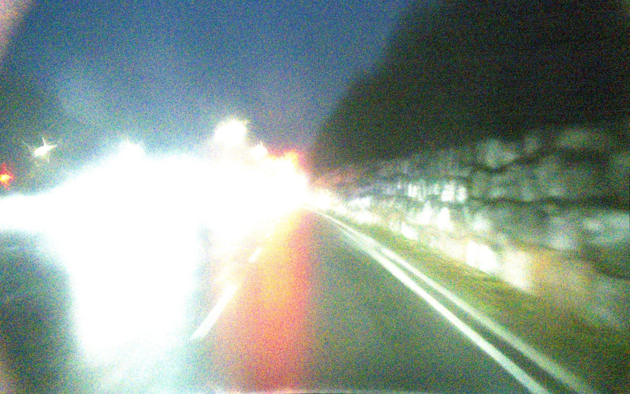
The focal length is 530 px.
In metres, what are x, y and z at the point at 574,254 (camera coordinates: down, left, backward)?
(0.73, -3.20, -6.68)

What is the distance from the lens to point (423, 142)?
2771 centimetres

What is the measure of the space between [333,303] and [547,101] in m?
11.6

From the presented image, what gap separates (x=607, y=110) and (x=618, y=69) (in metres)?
1.03

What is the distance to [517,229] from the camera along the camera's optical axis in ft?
27.9

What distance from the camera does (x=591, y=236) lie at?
20.3ft

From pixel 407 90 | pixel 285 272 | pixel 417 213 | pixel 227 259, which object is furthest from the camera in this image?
pixel 407 90

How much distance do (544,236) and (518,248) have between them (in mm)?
726

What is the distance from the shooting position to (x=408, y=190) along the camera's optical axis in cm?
1733

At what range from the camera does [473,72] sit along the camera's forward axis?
75.6 feet

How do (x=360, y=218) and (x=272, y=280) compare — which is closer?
(x=272, y=280)

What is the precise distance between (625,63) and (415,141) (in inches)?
566

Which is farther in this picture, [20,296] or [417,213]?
[417,213]

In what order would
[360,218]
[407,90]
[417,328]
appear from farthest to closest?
[407,90] > [360,218] > [417,328]

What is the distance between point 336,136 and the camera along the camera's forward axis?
57.9 metres

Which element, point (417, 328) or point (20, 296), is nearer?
point (417, 328)

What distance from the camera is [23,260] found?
11120mm

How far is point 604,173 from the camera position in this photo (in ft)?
19.5

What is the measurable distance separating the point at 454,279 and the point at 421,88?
898 inches

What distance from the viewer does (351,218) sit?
27149 millimetres

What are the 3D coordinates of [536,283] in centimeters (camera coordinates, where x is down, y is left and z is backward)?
(117, -295, -721)

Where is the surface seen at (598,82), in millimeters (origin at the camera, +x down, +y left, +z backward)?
(-3069, -8055, -15308)

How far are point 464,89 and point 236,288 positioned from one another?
1642 centimetres
